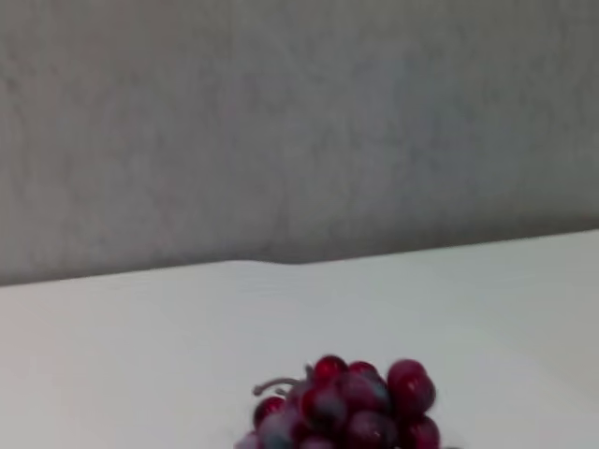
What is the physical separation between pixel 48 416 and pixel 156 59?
0.239 meters

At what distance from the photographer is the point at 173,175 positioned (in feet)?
1.397

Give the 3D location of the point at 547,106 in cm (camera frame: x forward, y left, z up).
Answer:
(50.9, -22.4, 10.7)

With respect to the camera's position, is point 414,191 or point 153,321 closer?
point 153,321

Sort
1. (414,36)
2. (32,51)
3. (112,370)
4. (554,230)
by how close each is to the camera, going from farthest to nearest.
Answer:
1. (554,230)
2. (414,36)
3. (32,51)
4. (112,370)

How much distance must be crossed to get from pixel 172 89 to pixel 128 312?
0.158m

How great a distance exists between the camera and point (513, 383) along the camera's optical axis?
1.013ft

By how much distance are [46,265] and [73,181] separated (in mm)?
70

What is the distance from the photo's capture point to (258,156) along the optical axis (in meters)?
0.440

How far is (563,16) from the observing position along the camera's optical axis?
1.568 ft

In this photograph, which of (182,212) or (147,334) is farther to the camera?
(182,212)

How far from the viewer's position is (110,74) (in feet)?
1.280

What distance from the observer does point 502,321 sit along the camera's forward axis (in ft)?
1.224

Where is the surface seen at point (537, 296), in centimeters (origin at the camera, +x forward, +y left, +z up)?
(40.5, -17.2, -4.9)

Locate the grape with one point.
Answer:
(351,407)

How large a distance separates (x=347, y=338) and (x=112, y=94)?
0.748 feet

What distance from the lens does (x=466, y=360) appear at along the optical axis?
0.329 metres

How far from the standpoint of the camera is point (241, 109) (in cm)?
42.2
